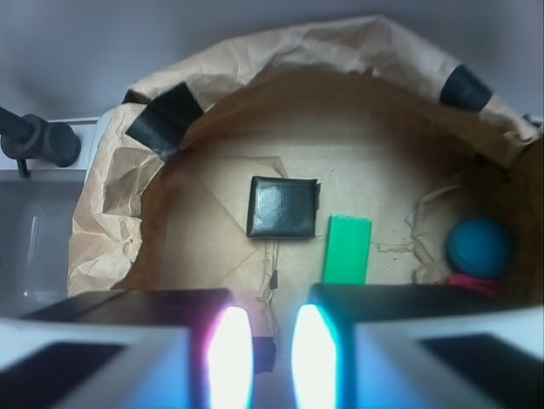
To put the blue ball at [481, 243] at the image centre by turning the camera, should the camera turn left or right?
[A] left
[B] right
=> B
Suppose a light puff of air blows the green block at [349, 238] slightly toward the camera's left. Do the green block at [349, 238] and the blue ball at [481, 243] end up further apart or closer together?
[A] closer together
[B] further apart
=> B
